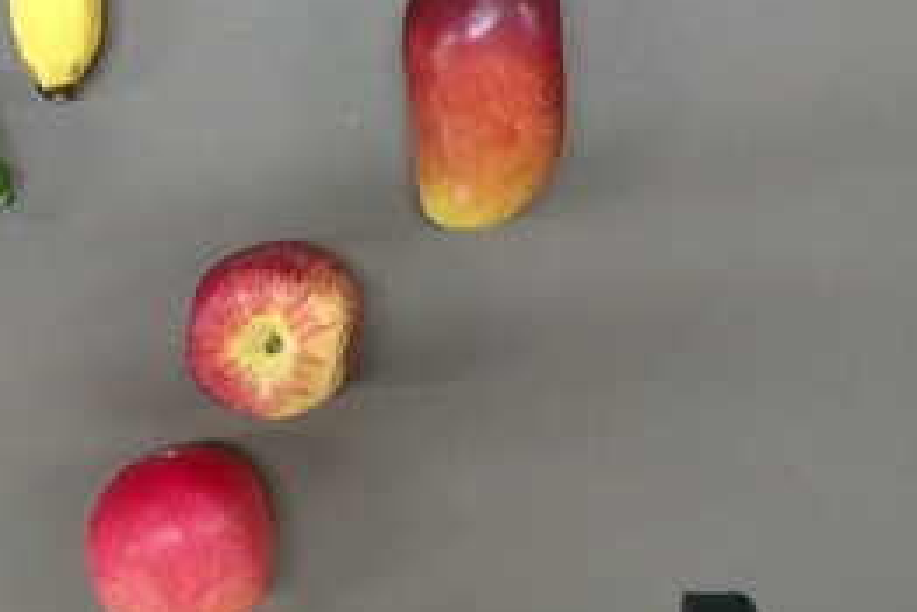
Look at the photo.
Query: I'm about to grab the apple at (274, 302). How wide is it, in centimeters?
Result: 6.4
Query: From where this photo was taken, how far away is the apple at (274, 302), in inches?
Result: 20.9
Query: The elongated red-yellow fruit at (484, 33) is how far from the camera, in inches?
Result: 19.8
